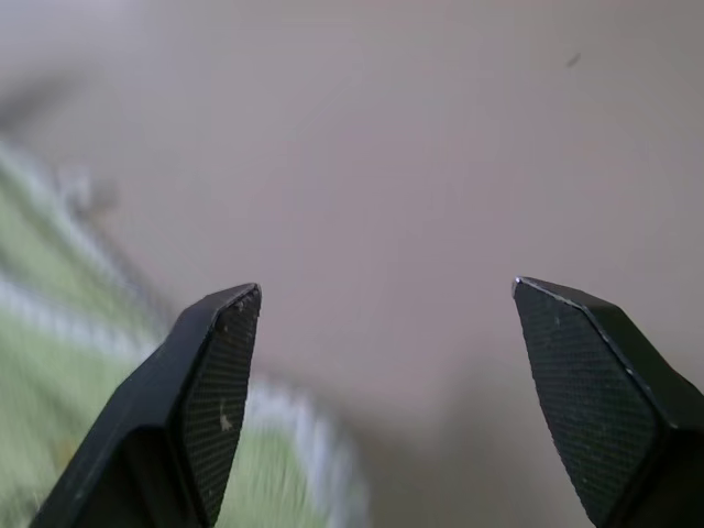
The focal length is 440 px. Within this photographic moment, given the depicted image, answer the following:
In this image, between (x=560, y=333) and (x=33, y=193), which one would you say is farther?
(x=33, y=193)

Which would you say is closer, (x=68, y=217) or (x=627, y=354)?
(x=627, y=354)

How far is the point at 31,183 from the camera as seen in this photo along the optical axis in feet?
0.786

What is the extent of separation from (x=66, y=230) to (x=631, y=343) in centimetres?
24.3

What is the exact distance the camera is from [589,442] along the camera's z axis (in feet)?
0.236

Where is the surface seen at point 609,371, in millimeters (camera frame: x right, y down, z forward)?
(41, 17, 67)

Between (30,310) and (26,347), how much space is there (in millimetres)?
19

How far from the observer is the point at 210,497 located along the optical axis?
2.70 inches

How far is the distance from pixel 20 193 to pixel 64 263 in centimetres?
6.4

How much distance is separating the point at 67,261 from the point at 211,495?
183 mm

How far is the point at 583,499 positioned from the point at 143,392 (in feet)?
0.241

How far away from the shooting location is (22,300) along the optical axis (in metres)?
0.194

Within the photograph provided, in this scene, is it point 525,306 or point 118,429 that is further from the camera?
point 525,306

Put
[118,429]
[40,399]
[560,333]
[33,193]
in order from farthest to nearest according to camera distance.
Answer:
[33,193]
[40,399]
[560,333]
[118,429]

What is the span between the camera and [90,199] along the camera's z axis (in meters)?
0.231

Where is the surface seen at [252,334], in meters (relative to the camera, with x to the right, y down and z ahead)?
(-0.021, 0.016, 0.097)

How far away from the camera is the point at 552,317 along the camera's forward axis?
0.279ft

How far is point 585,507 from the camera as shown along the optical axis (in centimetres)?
7.2

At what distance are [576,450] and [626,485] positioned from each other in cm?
1.2

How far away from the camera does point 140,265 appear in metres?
0.204

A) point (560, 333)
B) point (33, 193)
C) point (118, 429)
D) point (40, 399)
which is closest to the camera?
point (118, 429)

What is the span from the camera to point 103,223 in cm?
22.1

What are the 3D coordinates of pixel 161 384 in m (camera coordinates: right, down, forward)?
(-0.027, 0.017, 0.062)
